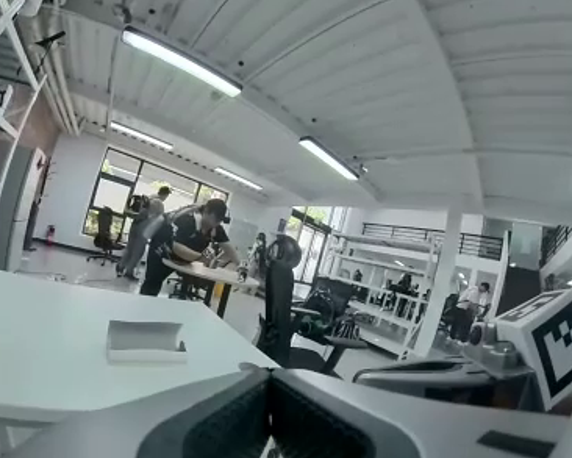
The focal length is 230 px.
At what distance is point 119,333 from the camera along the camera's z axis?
401 mm

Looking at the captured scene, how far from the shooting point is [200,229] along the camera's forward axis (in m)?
2.07

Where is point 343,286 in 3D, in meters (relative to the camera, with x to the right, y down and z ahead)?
(0.645, 0.640, 2.556)

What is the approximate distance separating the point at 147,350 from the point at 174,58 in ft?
7.82

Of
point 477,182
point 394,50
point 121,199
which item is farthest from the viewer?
point 121,199

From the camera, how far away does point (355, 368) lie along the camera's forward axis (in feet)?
8.47

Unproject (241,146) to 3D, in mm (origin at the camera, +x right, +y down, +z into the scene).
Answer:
(-811, -1558, 4268)

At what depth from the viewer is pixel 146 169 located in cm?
481.1

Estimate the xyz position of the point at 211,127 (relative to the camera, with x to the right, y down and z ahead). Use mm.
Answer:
(-1241, -1766, 3804)

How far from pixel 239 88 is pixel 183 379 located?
2.48 metres

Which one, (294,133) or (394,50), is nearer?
(394,50)

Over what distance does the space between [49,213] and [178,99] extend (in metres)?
3.91

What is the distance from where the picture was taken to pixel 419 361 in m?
0.20

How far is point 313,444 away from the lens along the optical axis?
0.220ft

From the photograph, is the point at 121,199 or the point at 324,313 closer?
the point at 324,313

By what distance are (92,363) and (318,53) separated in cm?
262.6

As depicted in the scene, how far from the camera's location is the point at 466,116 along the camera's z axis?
188.7 centimetres

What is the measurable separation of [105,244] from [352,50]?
506.6 cm

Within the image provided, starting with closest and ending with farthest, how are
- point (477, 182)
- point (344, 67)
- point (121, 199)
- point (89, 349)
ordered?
point (89, 349) → point (344, 67) → point (477, 182) → point (121, 199)

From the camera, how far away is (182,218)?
2062mm

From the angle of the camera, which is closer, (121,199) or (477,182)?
(477,182)

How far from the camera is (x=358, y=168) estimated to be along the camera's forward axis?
3717mm

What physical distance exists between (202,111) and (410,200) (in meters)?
3.88
